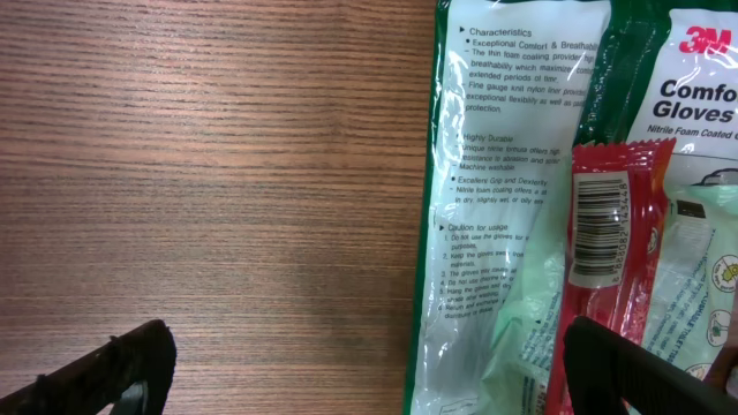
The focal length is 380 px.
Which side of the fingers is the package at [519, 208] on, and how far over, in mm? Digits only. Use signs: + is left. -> -56
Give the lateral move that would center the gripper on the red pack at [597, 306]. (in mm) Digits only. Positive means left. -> -66
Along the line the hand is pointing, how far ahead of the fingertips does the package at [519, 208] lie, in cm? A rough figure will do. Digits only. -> 5
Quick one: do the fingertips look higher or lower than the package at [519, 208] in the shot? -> Lower
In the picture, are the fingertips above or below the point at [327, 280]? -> Below
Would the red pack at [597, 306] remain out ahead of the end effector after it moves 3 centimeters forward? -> No
